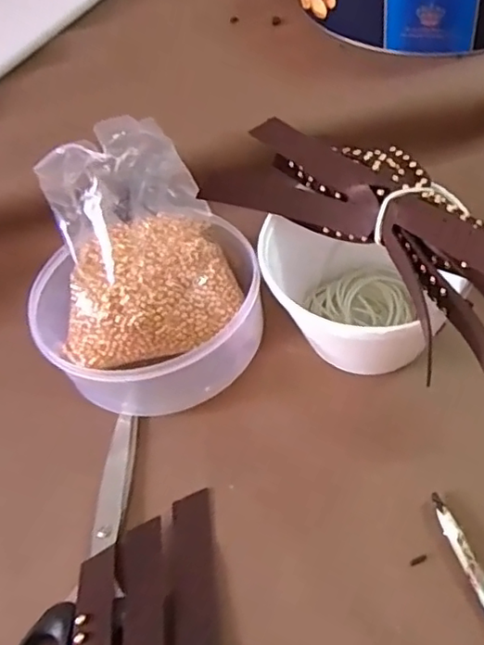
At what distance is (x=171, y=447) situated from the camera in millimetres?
372

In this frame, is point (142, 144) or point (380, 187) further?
point (142, 144)

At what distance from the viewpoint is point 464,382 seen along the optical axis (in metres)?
0.354

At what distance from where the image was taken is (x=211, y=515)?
0.341 metres

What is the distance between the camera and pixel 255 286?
364mm

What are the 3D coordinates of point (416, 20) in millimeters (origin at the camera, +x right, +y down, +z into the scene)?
(140, -240, 448)

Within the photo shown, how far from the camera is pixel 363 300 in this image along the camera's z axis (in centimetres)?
38.9

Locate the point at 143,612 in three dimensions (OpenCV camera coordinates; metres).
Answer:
(-0.048, 0.149, 0.315)

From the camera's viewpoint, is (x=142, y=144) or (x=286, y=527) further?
(x=142, y=144)

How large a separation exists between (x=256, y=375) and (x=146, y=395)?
0.071m

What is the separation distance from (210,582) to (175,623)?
0.025 meters

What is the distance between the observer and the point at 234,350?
37.1cm

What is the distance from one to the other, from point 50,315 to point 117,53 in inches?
10.40

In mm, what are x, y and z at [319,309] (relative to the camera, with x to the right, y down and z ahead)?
(55, -9, 399)

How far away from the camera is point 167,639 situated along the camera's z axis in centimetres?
30.4

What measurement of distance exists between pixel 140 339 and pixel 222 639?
0.177 metres

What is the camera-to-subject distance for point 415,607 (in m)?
0.295

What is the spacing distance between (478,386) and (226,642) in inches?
7.97

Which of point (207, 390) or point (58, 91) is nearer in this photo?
point (207, 390)

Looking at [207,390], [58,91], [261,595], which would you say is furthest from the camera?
[58,91]

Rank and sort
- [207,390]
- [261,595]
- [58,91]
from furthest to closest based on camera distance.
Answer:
1. [58,91]
2. [207,390]
3. [261,595]

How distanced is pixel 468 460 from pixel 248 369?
15.0cm

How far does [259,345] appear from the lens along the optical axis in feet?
1.306
